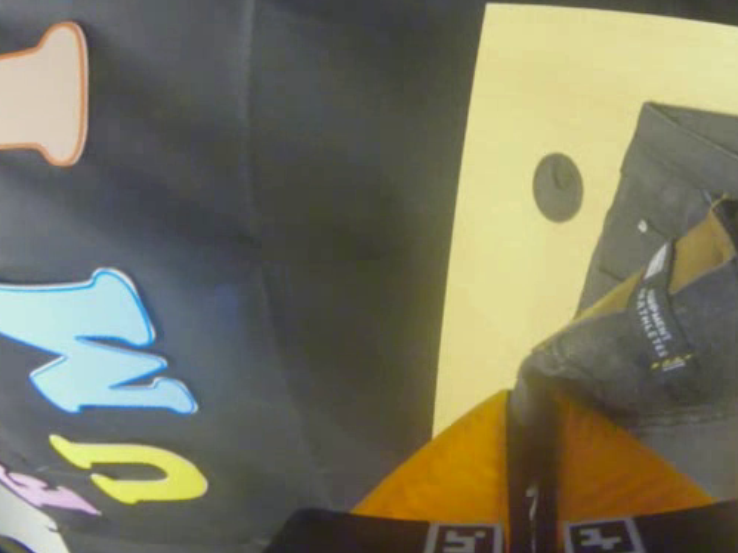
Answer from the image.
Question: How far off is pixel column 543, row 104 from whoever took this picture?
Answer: 0.33 metres

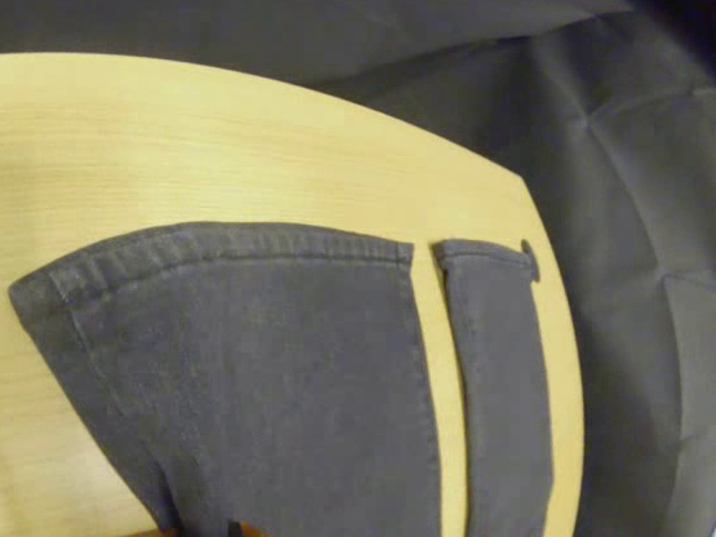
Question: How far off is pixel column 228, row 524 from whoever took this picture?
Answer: 0.12 metres

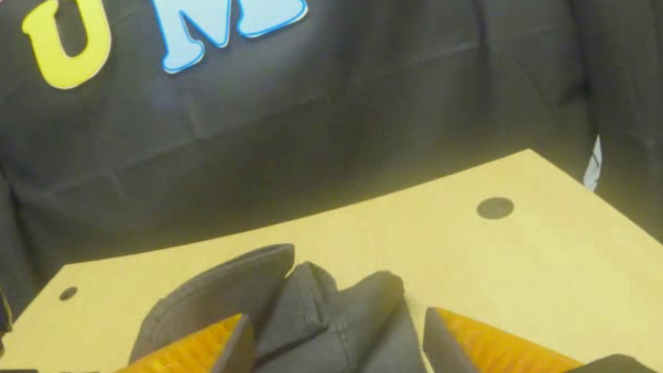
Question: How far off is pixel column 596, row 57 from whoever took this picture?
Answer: 0.55 metres

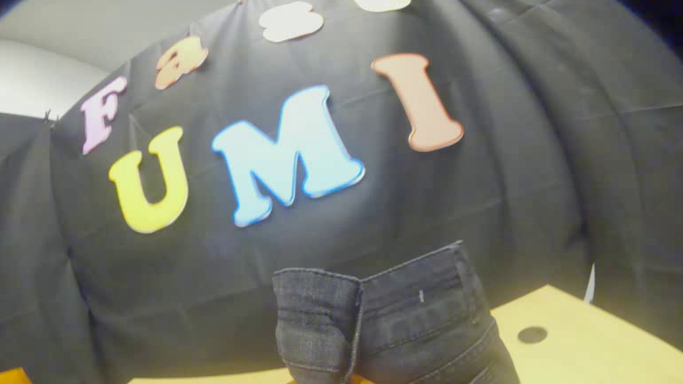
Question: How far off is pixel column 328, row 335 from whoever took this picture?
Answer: 0.11 metres

